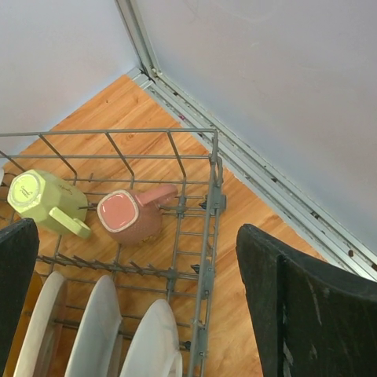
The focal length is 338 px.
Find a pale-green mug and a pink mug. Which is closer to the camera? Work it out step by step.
Pale-green mug: at (48, 203), depth ≈ 46.6 cm
Pink mug: at (134, 214), depth ≈ 41.5 cm
Compare the depths: 41.5 < 46.6
Closer: pink mug
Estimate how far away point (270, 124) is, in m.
0.504
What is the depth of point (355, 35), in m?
0.281
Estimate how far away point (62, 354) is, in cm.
50.3
